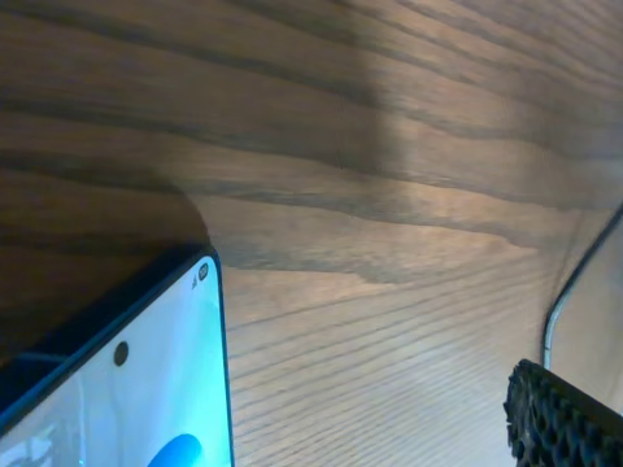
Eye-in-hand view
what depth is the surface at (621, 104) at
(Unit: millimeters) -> Approx. 218 millimeters.
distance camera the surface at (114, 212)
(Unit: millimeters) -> Approx. 86 millimeters.
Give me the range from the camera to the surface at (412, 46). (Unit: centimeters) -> Approx. 12.0 centimeters.
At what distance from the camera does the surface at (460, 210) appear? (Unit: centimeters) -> Approx. 15.5 centimeters.
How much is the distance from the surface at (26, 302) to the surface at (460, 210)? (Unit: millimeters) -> Approx. 133 millimeters.
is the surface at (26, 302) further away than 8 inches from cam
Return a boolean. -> False
